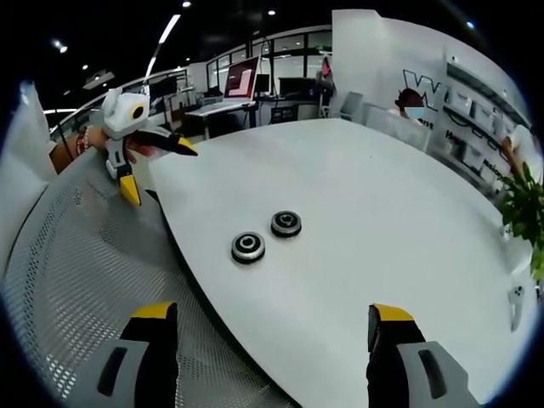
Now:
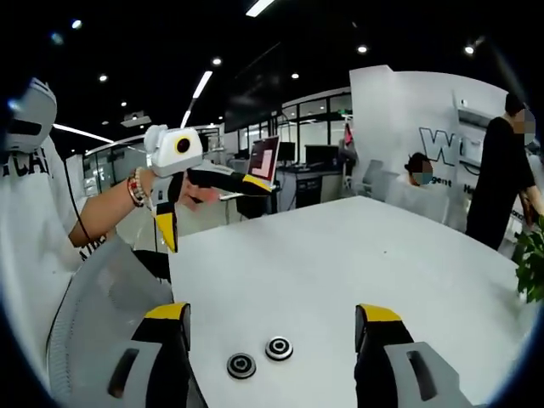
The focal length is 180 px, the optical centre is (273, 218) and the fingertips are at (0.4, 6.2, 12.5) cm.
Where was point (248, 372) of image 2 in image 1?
[257, 252]
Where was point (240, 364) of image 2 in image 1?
[246, 243]
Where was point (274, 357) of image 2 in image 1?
[282, 232]
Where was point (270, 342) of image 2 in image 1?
[276, 216]
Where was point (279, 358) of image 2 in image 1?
[288, 233]
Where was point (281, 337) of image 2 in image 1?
[287, 211]
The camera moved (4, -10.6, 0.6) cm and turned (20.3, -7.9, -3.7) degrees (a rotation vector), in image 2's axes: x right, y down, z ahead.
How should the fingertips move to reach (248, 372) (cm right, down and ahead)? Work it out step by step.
In image 1: (257, 252)
Lens distortion: too large to triangulate
Estimated depth ≈ 18.4 cm
Right of the camera ≈ -3.5 cm
Down from the camera ≈ 21.8 cm
From the fingertips = (right, down, depth) - fingertips = (-3.5, 21.8, 18.4) - (0.4, 6.2, 12.5) = (-3.9, 15.6, 5.9) cm
Between the fingers? no
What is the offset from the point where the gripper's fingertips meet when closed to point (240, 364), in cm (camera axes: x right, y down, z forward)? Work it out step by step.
In image 1: (246, 243)
Lens distortion: too large to triangulate
Estimated depth ≈ 19.5 cm
Right of the camera ≈ -4.9 cm
Down from the camera ≈ 21.1 cm
From the fingertips = (right, down, depth) - fingertips = (-4.9, 21.1, 19.5) - (0.4, 6.2, 12.5) = (-5.3, 14.9, 7.0) cm
Between the fingers? no
